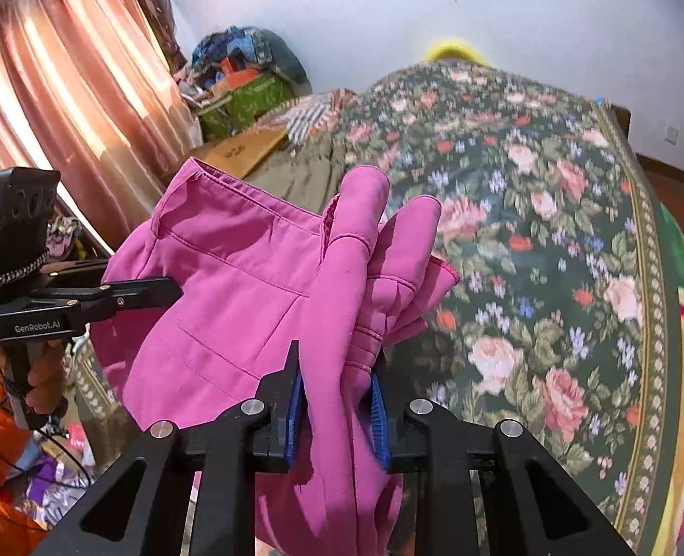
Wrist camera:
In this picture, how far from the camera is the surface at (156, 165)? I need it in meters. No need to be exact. 1.42 meters
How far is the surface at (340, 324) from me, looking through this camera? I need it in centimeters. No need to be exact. 10 centimeters
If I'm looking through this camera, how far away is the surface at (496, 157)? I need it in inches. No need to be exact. 12 inches
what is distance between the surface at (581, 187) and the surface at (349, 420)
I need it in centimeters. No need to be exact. 37 centimeters
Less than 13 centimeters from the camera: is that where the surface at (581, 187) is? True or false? false
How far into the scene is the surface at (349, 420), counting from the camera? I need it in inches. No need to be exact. 3 inches
